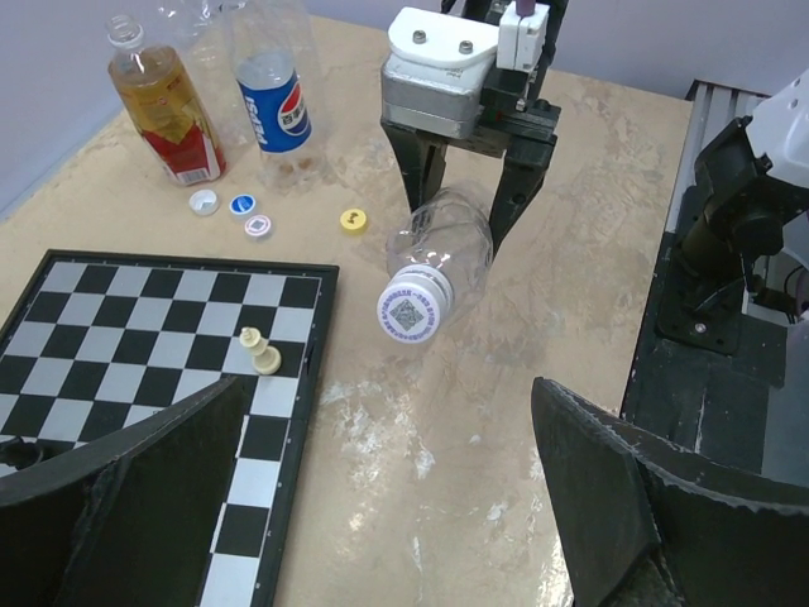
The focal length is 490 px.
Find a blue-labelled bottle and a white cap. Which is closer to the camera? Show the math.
Blue-labelled bottle: at (259, 44), depth ≈ 43.3 cm
White cap: at (413, 306), depth ≈ 21.3 cm
Comparison: 21.3 < 43.3
Closer to the camera: white cap
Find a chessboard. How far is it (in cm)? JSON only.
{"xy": [110, 338], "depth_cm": 46.1}
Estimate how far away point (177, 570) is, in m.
0.10
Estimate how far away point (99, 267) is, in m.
0.50
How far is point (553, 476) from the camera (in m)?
0.13
